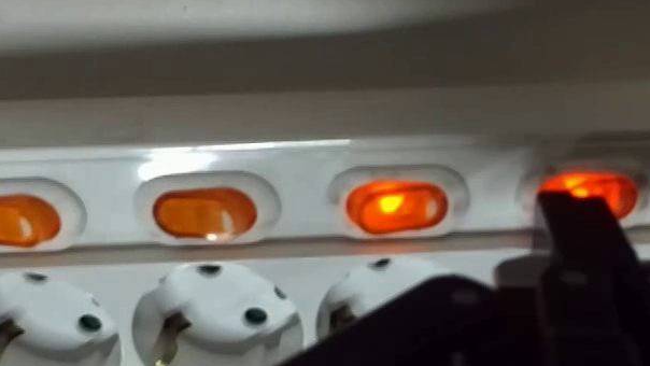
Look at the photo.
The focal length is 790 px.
lens-to-spot at column 38, row 170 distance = 17.1 cm.
depth reading for the spot at column 227, row 44 = 19.7 cm.
camera-to-glowing switch @ column 618, row 191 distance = 16.3 cm.
the spot at column 271, row 76/the spot at column 443, row 136 closer to camera = The spot at column 443, row 136.
camera depth of the spot at column 636, row 237 = 16.6 cm.
